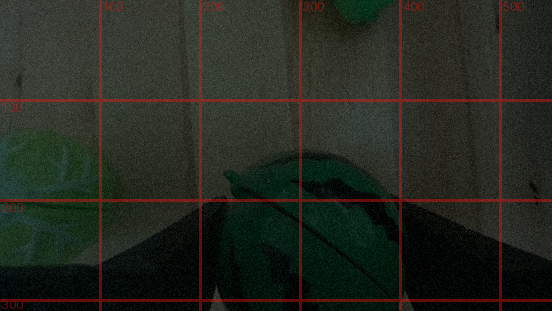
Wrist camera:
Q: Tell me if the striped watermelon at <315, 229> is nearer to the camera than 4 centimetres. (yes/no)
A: no
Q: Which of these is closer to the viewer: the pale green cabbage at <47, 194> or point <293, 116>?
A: the pale green cabbage at <47, 194>
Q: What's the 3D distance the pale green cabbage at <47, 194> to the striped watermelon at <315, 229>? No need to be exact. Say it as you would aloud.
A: eight centimetres
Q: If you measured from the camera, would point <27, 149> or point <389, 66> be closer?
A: point <27, 149>
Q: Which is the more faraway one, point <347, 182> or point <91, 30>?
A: point <91, 30>
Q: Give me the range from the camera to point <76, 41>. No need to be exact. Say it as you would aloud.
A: twelve centimetres
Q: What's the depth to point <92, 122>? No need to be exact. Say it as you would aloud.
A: twelve centimetres
